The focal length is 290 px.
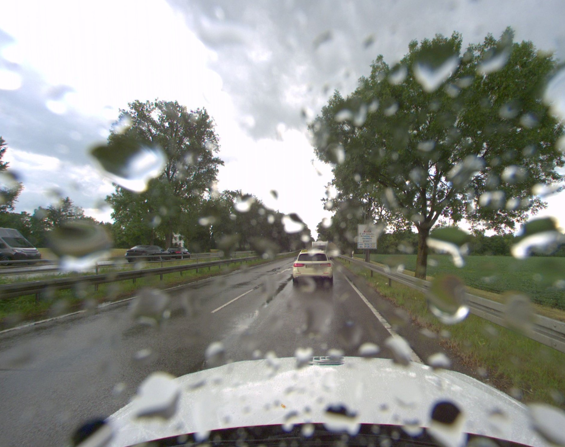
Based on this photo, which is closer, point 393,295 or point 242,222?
point 393,295

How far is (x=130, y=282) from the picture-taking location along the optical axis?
1398 cm

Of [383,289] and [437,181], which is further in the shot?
[437,181]

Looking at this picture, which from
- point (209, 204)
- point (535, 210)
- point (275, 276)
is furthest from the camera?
point (209, 204)

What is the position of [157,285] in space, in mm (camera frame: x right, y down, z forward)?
(-5147, 2626, 12691)

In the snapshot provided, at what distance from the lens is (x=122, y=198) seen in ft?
132

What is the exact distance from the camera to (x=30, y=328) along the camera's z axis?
7027 millimetres

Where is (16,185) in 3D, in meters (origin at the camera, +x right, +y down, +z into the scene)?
(-27.08, -3.63, 33.76)

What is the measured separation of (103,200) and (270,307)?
4249 cm

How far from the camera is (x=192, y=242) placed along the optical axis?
62714 mm

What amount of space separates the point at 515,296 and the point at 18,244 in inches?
1374

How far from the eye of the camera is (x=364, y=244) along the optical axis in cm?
2899

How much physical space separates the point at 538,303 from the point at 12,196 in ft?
148

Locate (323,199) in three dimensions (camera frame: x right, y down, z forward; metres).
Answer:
(5.46, -3.00, 37.22)

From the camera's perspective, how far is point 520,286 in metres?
17.8

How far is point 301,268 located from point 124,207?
3402 cm

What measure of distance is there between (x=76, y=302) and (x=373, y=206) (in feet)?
104

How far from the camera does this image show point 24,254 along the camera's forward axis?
75.5 feet

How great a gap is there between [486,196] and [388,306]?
742 centimetres

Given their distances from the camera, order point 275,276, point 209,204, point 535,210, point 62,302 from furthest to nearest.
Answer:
point 209,204, point 275,276, point 535,210, point 62,302

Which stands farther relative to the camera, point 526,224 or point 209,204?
point 209,204

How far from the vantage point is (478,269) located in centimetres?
3435

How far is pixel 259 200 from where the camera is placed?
65753mm
